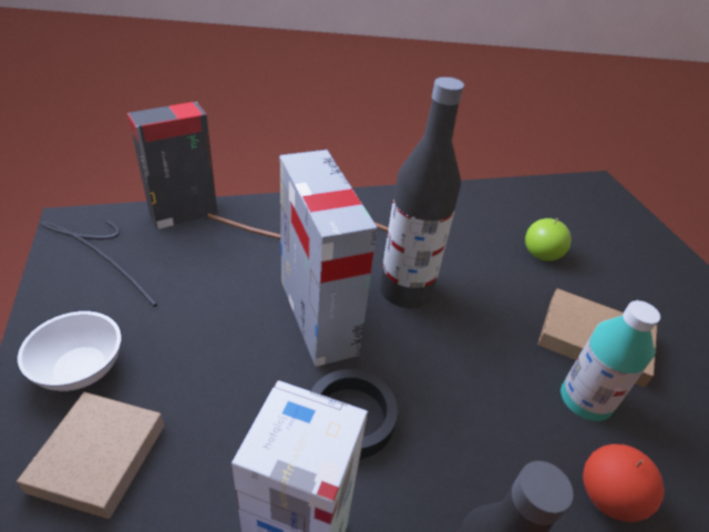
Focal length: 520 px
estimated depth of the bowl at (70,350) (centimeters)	61
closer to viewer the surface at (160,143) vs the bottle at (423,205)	bottle at (423,205)
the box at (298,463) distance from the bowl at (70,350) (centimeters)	41
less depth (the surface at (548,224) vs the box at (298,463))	box at (298,463)
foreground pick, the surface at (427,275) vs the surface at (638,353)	surface at (638,353)
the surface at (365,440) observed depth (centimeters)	54
